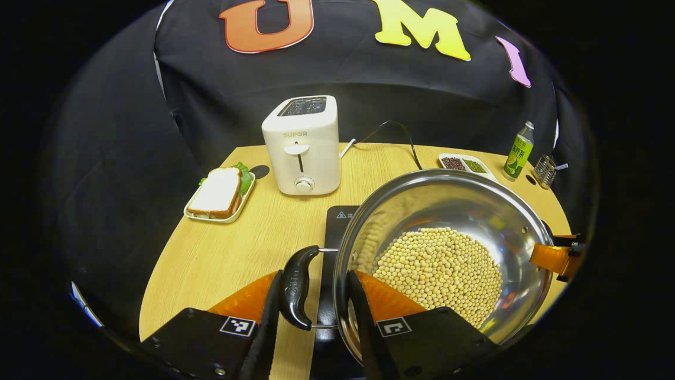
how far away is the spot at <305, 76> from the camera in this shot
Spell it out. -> Seventeen inches
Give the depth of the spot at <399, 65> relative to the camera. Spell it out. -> Sixteen inches
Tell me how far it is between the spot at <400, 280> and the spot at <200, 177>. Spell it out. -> Twenty-nine inches
